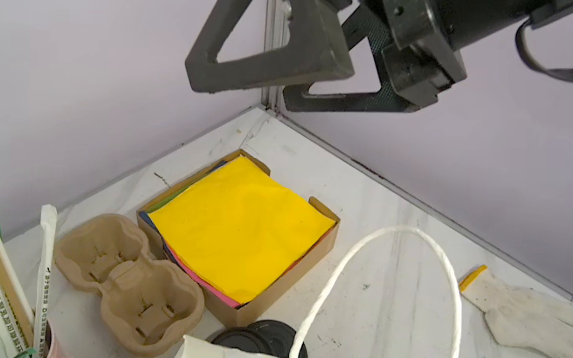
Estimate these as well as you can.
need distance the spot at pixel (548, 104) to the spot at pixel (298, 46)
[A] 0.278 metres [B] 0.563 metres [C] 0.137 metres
B
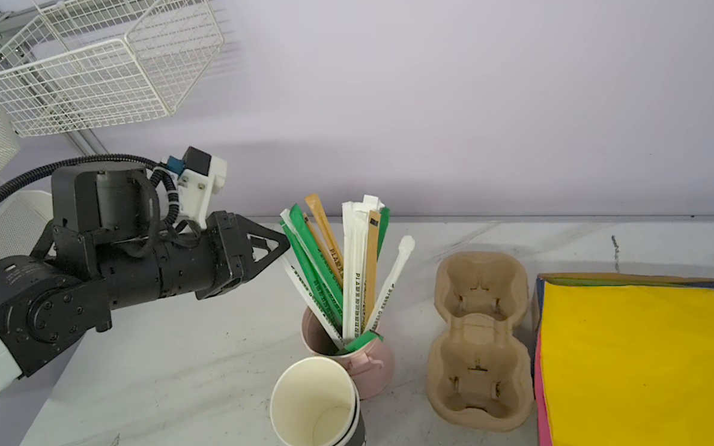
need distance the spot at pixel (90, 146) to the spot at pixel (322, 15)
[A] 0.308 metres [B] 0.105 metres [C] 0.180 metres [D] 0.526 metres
D
